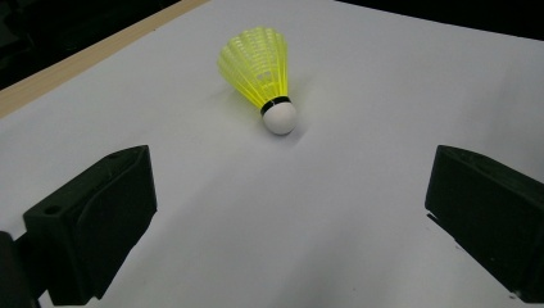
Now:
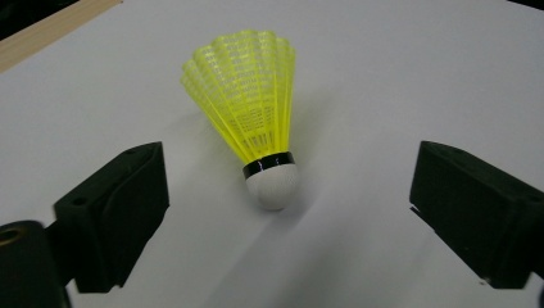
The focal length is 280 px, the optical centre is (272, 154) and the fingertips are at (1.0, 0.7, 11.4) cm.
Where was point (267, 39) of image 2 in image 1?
[271, 33]
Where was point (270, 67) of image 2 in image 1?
[274, 49]
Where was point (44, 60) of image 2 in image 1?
[103, 68]
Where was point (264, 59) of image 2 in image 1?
[270, 44]
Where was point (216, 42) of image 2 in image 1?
[241, 34]
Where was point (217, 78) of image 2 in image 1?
[243, 55]
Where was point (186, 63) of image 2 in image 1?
[222, 49]
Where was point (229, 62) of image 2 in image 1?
[250, 45]
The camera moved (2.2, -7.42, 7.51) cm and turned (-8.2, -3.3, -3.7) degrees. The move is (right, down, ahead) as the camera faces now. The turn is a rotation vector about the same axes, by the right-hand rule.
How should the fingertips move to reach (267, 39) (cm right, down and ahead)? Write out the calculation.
In image 1: (271, 33)
Lens distortion: small
Corrected for the turn = (271, 33) rotated by (8.2, 3.3, 3.7) degrees = (298, -18)
Shift in y = -18 - 39 = -57 px
Pixels from centre = -18 - 154 = -172 px
Depth = (focal length * move down - pixels from centre * move ahead) / shift = (280 * (-7.42) - (-172) * 7.51) / (-57) = (-2077.6 - (-1291.72)) / (-57) = -785.88 / (-57) = 13.8 cm
Right of the camera = (x - centre x) * depth / focal length = (267 - 272) * 13.8 / 280 = -0.2 cm
Down from the camera = (y - centre y) * depth / focal length = (39 - 154) * 13.8 / 280 = -5.7 cm
Offset = (right, down, depth) - fingertips = (-0.2, -5.7, 13.8) - (1.0, 0.7, 11.4) = (-1.2, -6.4, 2.4) cm
Would the fingertips close on that exact spot? no
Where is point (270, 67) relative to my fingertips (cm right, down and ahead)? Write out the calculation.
In image 1: (274, 49)
Lens distortion: small
Corrected for the turn = (274, 49) rotated by (8.2, 3.3, 3.7) degrees = (299, 1)
Shift in y = 1 - 67 = -66 px
Pixels from centre = 1 - 154 = -153 px
Depth = (focal length * move down - pixels from centre * move ahead) / shift = (280 * (-7.42) - (-153) * 7.51) / (-66) = (-2077.6 - (-1149.03)) / (-66) = -928.57 / (-66) = 14.1 cm
Right of the camera = (x - centre x) * depth / focal length = (270 - 272) * 14.1 / 280 = -0.1 cm
Down from the camera = (y - centre y) * depth / focal length = (67 - 154) * 14.1 / 280 = -4.4 cm
Offset = (right, down, depth) - fingertips = (-0.1, -4.4, 14.1) - (1.0, 0.7, 11.4) = (-1.1, -5.1, 2.7) cm
Would the fingertips close on that exact spot? no
